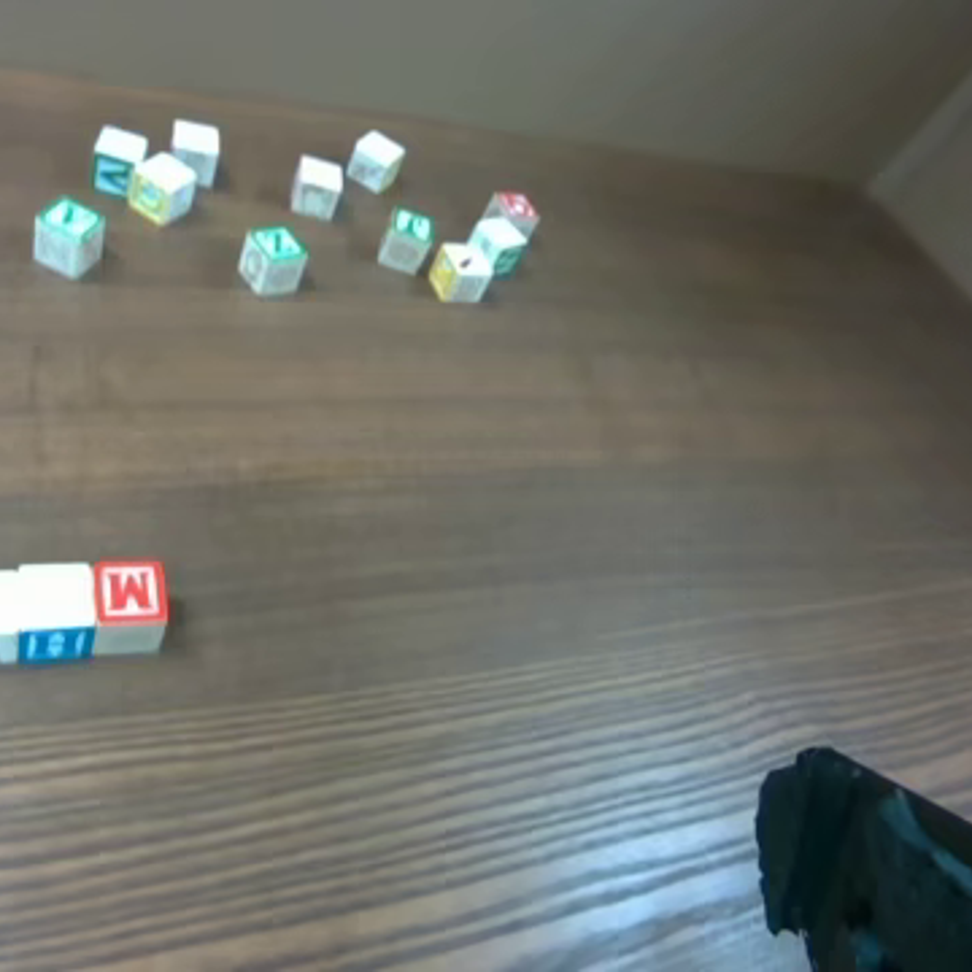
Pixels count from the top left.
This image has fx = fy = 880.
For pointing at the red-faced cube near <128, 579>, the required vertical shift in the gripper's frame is down.
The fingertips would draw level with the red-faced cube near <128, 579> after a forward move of 25 cm.
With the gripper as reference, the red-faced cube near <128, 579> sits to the left.
